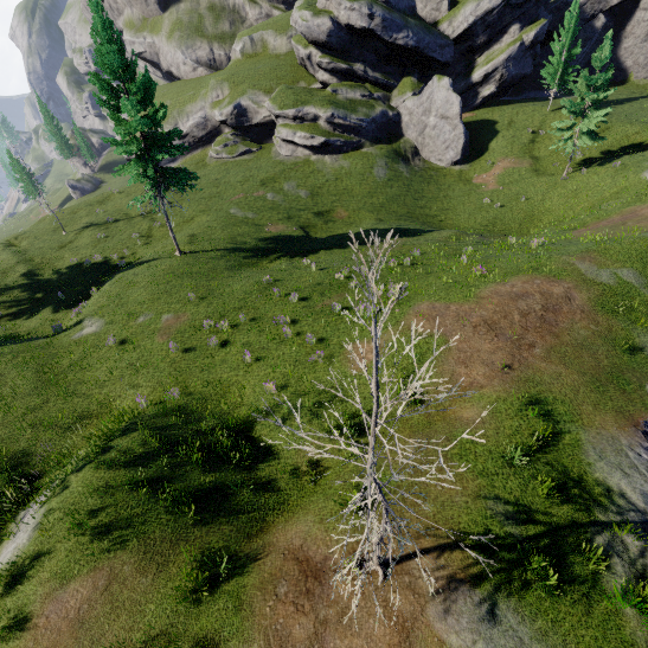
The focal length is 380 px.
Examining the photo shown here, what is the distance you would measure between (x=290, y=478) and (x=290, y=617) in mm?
4617

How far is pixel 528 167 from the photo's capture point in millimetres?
42169

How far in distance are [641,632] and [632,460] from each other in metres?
4.79

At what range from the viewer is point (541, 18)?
45574 mm

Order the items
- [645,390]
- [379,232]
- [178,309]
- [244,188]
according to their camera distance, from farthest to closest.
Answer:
[244,188], [379,232], [178,309], [645,390]

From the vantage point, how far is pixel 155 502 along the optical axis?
1128 centimetres

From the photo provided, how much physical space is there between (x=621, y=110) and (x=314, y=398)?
5179cm

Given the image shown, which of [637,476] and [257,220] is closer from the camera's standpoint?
[637,476]

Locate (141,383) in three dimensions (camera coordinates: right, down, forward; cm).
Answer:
(-879, 286, 1771)

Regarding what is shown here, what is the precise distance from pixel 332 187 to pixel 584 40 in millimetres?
39685

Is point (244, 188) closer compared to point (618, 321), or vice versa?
point (618, 321)

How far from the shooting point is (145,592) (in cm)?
915

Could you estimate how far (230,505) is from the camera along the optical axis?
461 inches

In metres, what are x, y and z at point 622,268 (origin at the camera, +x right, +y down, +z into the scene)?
(14.02, -2.59, 18.69)

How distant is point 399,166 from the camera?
146ft

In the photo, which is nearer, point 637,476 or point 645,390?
point 637,476

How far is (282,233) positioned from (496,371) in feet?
76.7

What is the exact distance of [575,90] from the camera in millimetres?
34491

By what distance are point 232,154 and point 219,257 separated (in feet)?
83.8

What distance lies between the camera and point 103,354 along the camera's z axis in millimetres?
19630

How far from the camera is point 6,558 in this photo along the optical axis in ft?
33.5

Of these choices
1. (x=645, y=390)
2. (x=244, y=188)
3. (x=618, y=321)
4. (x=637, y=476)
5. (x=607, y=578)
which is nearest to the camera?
(x=607, y=578)

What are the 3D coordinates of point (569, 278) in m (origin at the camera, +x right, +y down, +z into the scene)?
(11.33, -2.06, 18.26)
